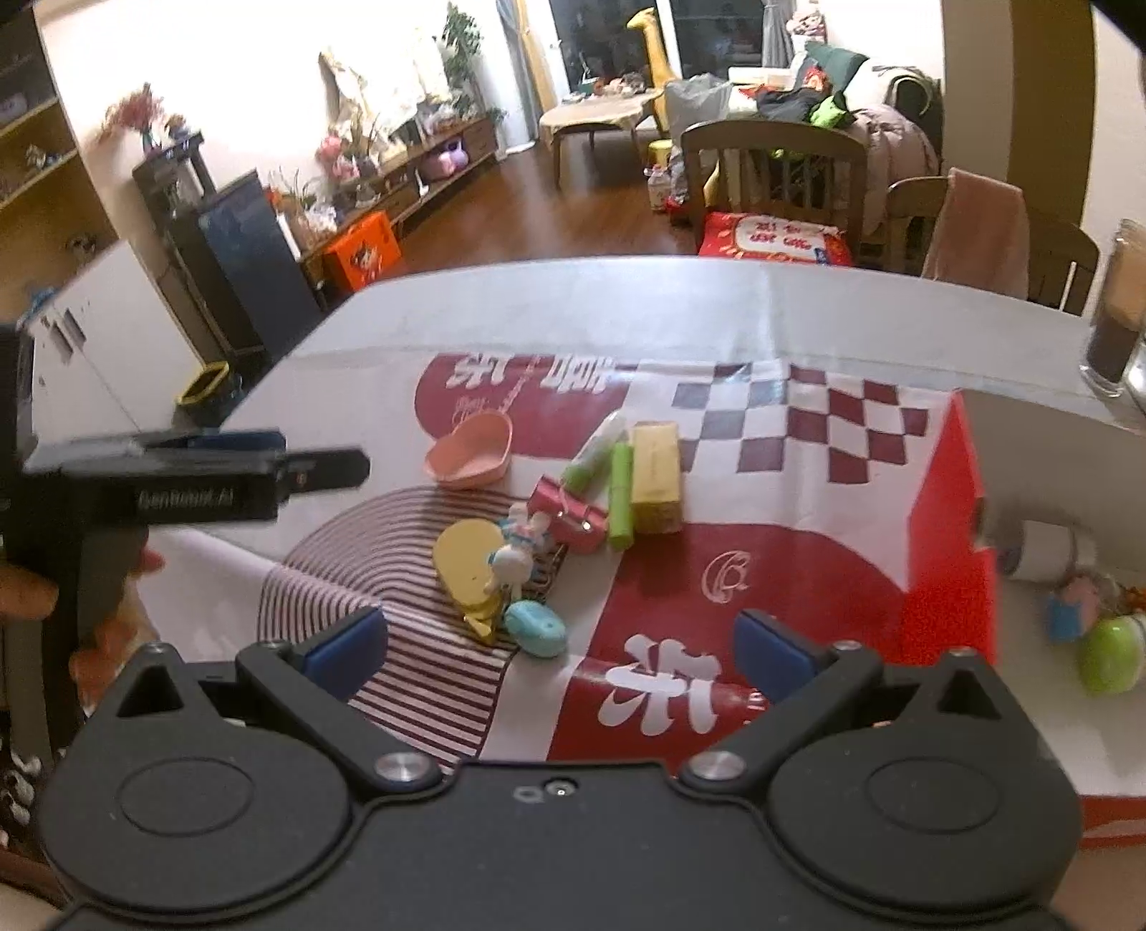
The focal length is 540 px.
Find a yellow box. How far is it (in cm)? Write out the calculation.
Location: (656, 477)
Edges: (631, 478), (682, 477)
Size in the image = √((682 − 631)² + (478 − 477)²) = 51 px
Actual size ≈ 3.2 cm
Distance from the camera = focal length × actual size / size in the image = 540 × 3.2 / 51 = 33.9 cm
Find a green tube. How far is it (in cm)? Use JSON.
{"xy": [622, 502], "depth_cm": 34.1}
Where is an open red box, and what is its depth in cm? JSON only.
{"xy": [953, 531], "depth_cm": 20.1}
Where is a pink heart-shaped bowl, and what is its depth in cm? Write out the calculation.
Location: (473, 452)
Edges: (430, 449), (511, 449)
Size in the image = 511 − 430 = 81 px
Actual size ≈ 6.4 cm
Distance from the camera = focal length × actual size / size in the image = 540 × 6.4 / 81 = 42.7 cm
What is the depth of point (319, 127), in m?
2.431
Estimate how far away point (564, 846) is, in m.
0.045
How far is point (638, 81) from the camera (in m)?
3.156
